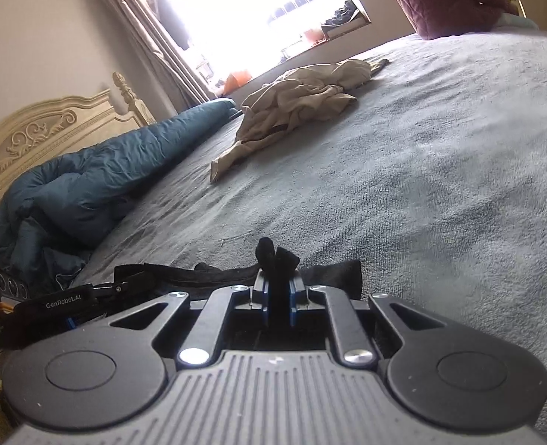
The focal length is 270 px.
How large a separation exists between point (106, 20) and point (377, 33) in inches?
89.14

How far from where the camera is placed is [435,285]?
14.1 centimetres

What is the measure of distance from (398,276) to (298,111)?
47.7 cm

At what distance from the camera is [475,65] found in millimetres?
345

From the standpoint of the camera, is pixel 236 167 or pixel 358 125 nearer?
pixel 358 125

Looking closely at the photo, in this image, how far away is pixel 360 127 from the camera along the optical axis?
0.403 meters

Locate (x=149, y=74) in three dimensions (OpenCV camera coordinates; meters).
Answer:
(-1.067, -1.249, 1.965)

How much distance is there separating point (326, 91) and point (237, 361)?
56.9 centimetres

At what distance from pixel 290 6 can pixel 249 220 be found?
271.2 cm

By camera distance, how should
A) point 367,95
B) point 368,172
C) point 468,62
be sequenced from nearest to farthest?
1. point 368,172
2. point 468,62
3. point 367,95

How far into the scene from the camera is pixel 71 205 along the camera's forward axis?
769 mm

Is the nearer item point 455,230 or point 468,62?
point 455,230

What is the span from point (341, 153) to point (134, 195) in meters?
0.936

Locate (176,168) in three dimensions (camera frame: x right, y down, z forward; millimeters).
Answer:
(-412, -223, 1114)

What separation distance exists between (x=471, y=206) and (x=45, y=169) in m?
1.460

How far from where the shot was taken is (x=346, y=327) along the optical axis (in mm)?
68

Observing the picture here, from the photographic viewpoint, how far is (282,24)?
87.23 inches

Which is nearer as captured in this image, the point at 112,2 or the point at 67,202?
the point at 67,202

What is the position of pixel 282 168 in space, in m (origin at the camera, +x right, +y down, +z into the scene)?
(0.014, -0.087, 0.443)

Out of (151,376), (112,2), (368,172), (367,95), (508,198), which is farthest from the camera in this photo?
(112,2)

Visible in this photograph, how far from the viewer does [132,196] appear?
102.7cm

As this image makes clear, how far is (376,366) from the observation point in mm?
55

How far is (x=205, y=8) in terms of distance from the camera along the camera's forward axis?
205.2 cm
